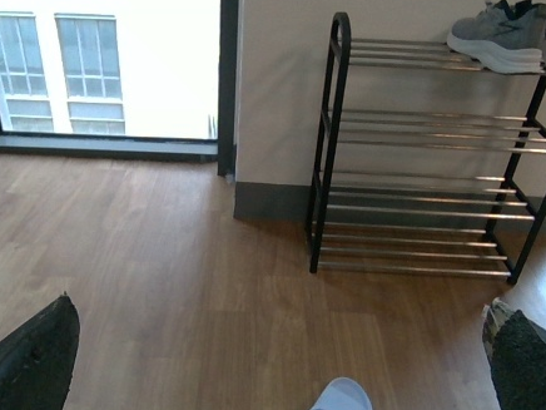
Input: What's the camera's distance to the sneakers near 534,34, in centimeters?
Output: Around 83.0 cm.
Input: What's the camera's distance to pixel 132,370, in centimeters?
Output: Around 86.0 cm.
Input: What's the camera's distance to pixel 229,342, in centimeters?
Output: Around 92.3 cm.
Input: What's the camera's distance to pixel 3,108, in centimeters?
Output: Around 163.2 cm.
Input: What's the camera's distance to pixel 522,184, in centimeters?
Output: Around 126.1 cm.
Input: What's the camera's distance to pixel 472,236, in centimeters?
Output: Around 124.4 cm.
